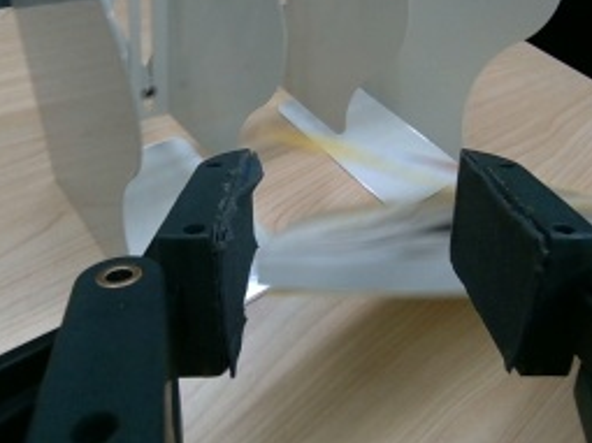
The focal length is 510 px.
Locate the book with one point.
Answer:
(374, 258)

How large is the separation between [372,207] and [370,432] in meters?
0.148

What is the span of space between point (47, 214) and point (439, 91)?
27.7cm

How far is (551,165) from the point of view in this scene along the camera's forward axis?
40.3cm

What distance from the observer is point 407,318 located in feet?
0.922

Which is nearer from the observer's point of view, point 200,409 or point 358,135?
point 200,409

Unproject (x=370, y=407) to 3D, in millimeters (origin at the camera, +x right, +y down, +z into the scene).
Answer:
(36, 89, 244)

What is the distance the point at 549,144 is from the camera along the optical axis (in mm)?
422

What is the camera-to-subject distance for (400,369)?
259 mm

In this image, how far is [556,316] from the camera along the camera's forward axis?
7.9 centimetres

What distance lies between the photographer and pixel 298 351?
25.8cm

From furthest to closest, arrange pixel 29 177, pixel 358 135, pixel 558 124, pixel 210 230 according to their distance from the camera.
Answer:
1. pixel 558 124
2. pixel 358 135
3. pixel 29 177
4. pixel 210 230

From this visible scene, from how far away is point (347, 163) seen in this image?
0.361m

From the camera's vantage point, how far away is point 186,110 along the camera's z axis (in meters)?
0.314

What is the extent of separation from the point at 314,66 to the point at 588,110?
0.995 feet

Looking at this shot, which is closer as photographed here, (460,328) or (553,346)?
(553,346)

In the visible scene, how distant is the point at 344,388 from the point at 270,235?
0.332 ft

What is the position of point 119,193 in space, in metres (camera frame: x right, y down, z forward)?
(-0.069, -0.011, 0.200)
